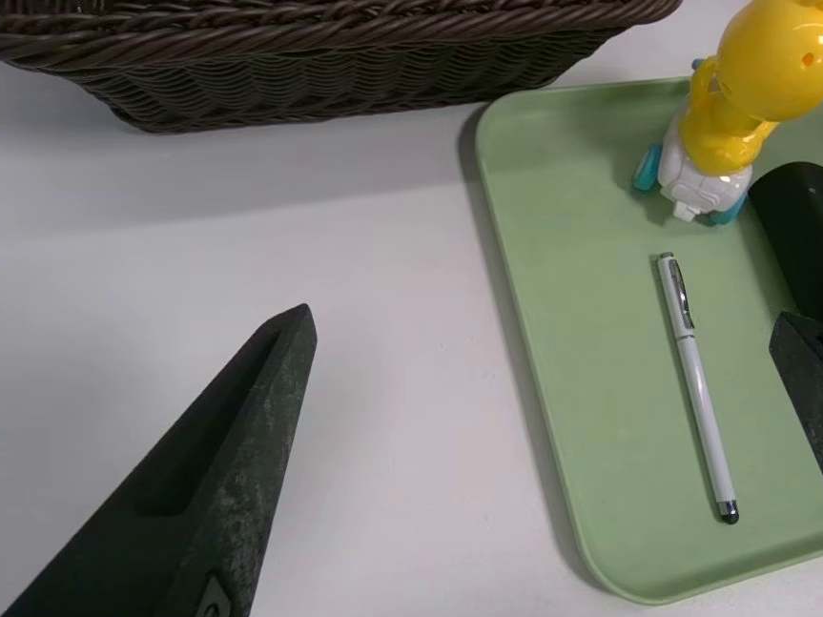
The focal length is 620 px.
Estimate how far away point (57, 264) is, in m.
0.279
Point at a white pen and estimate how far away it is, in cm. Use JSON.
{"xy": [670, 273], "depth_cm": 32.0}
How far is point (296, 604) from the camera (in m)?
0.254
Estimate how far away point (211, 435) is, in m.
0.086
